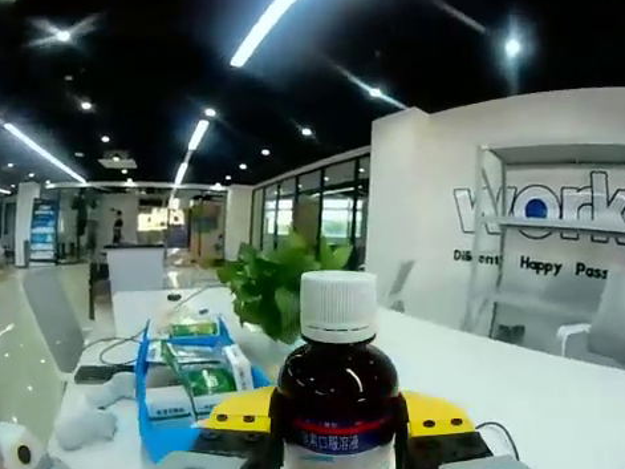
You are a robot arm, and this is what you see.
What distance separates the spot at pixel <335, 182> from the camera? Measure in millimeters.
4830 millimeters

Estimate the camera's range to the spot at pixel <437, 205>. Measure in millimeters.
2681 millimeters

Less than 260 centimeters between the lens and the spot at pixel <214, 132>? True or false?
false

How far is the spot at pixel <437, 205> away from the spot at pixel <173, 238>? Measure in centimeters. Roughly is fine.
564 centimeters

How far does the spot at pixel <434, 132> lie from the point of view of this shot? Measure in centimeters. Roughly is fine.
276 centimeters

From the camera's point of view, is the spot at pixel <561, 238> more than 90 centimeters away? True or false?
true

